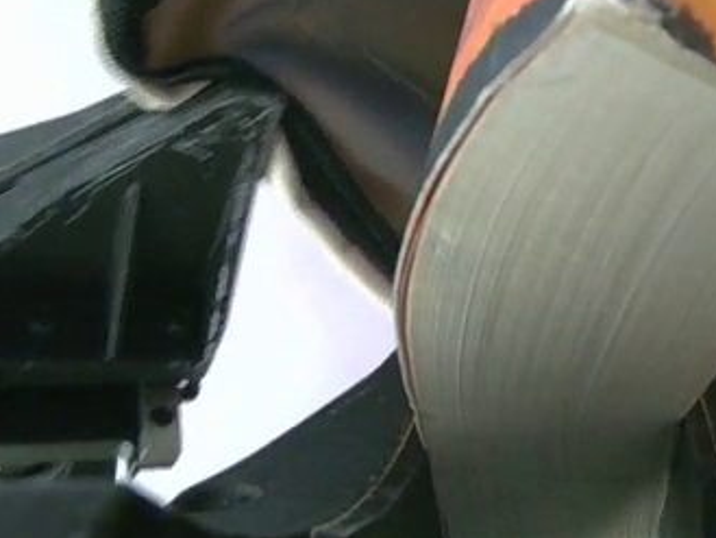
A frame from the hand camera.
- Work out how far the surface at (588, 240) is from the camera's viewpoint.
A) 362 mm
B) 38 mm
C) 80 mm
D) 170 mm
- C)
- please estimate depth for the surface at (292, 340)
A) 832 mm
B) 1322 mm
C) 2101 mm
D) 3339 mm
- A)
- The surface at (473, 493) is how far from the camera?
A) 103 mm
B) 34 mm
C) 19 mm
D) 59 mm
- A)
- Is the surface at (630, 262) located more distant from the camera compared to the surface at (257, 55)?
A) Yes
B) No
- B)
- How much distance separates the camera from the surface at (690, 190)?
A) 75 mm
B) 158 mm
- A)
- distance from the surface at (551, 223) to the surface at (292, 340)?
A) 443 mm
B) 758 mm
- B)
